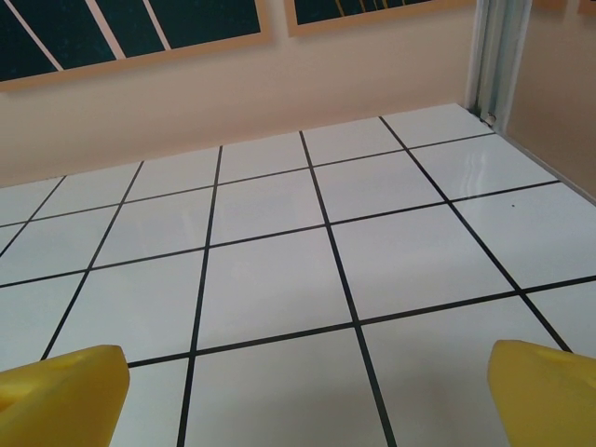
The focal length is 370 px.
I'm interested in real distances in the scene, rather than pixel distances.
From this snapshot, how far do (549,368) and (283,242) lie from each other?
0.226 m

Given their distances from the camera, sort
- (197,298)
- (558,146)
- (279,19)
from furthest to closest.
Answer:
(279,19), (558,146), (197,298)

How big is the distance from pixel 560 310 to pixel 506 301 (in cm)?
2.7

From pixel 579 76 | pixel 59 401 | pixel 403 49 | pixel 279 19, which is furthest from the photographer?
pixel 403 49

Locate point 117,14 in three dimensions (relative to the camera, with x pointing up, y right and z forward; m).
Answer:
(0.231, -0.195, 0.394)

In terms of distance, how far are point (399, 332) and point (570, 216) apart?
165 mm

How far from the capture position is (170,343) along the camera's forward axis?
0.228 m

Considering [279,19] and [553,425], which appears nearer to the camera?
[553,425]

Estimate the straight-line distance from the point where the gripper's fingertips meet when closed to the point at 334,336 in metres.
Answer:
0.126

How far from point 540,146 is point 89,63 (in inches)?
20.13

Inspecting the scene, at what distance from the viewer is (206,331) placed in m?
0.231

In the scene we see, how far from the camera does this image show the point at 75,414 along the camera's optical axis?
0.246 feet

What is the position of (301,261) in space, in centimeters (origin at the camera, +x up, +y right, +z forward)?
(-2.5, 0.3, 27.0)

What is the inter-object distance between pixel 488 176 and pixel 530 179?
3.2 centimetres

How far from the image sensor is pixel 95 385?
0.082m

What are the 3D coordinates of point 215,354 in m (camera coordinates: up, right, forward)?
(-0.075, -0.049, 0.217)

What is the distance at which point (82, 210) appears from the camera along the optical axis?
380 mm

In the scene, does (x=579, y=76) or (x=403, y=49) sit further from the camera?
(x=403, y=49)

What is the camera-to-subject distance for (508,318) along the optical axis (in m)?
0.206

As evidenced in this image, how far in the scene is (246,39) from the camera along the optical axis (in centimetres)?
42.0

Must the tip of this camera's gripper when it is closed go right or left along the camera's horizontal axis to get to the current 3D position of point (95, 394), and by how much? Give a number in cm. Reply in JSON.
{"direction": "left", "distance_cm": 4.7}

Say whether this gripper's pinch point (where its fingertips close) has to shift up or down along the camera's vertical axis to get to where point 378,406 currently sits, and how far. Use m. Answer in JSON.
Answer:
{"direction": "down", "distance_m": 0.053}

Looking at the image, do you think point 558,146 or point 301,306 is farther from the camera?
point 558,146

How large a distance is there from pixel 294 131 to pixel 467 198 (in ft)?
0.763

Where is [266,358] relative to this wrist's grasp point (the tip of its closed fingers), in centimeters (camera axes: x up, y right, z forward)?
(-4.0, -2.0, 11.7)

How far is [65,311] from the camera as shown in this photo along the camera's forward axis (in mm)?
266

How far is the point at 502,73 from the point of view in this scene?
0.432 m
